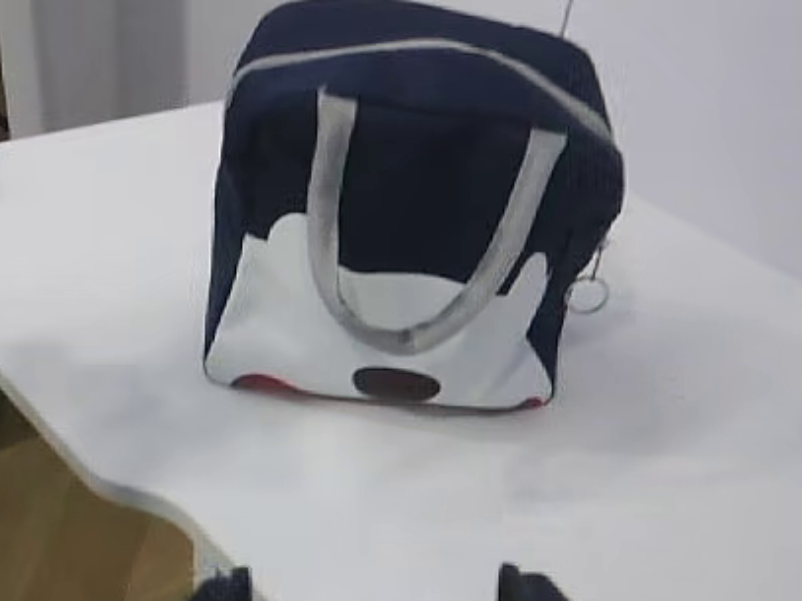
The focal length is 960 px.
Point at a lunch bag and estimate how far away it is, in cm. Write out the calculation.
Location: (406, 198)
Opposite edges: (216, 186), (614, 222)
Size in pixels = sqrt((614 - 216)^2 + (222 - 186)^2) = 400 px
Physical size ≈ 23.3 cm
Distance = focal length * physical size / size in pixels = 960 * 23.3 / 400 = 55.9 cm
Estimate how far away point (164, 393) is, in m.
0.605
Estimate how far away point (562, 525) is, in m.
0.561
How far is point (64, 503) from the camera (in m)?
1.591
